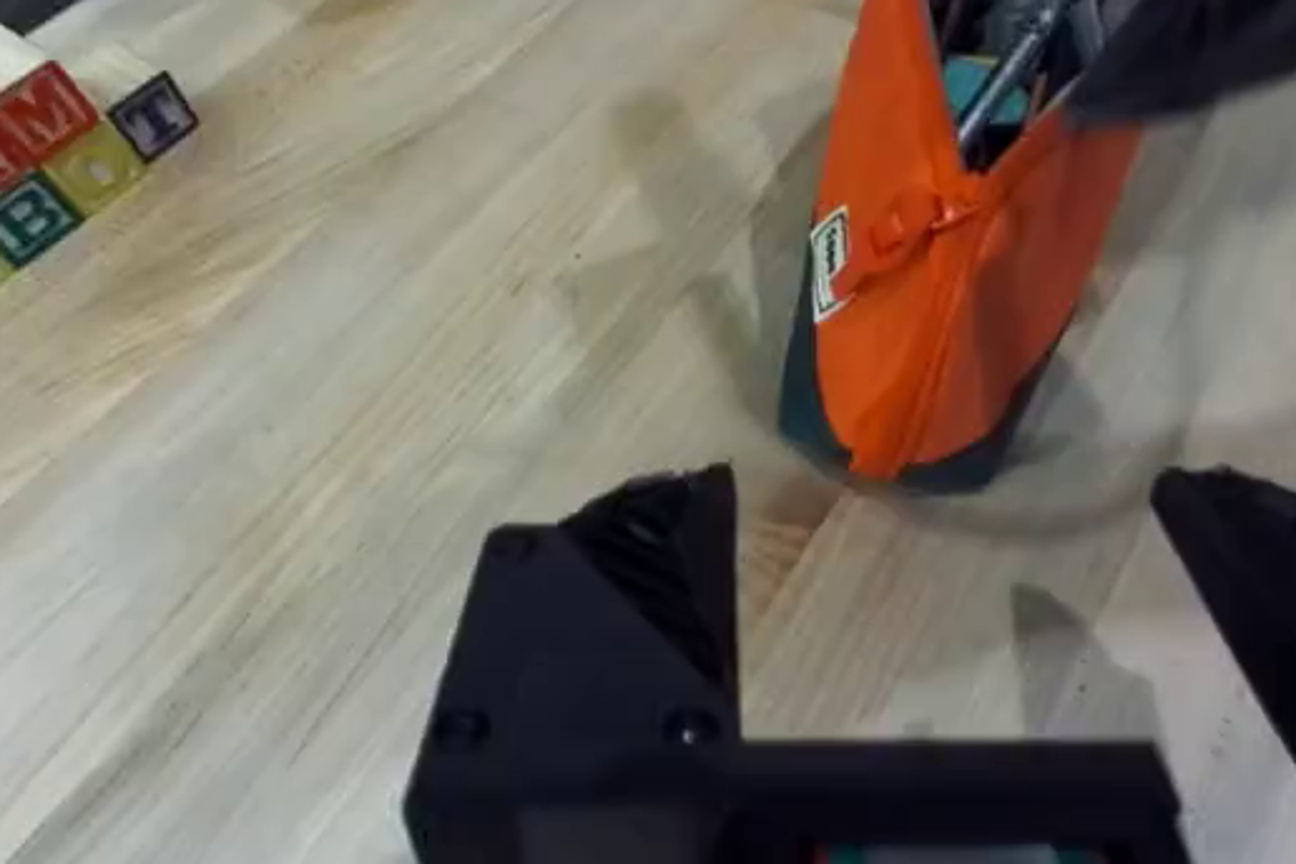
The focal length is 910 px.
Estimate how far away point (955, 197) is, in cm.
25.0
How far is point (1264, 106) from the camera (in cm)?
40.7
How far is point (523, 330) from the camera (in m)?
0.339
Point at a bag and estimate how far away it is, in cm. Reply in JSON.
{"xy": [953, 247], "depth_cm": 25.2}
